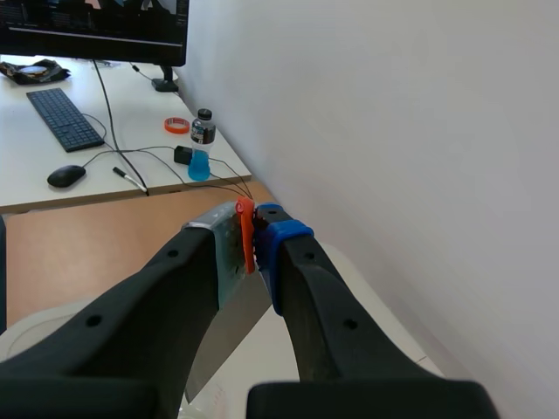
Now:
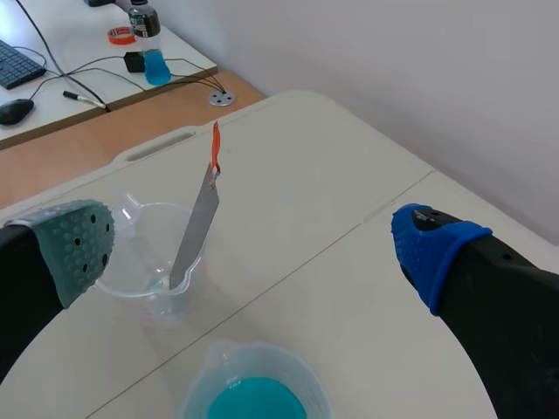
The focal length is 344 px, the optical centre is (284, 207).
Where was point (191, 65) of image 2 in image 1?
[229, 169]
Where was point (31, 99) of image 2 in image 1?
[84, 166]
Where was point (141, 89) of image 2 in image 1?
[181, 181]
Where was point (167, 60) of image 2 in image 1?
[210, 159]
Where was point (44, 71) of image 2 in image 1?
[102, 142]
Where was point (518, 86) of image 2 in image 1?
[504, 297]
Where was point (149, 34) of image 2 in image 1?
[204, 142]
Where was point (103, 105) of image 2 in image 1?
[145, 188]
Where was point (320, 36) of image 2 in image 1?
[349, 191]
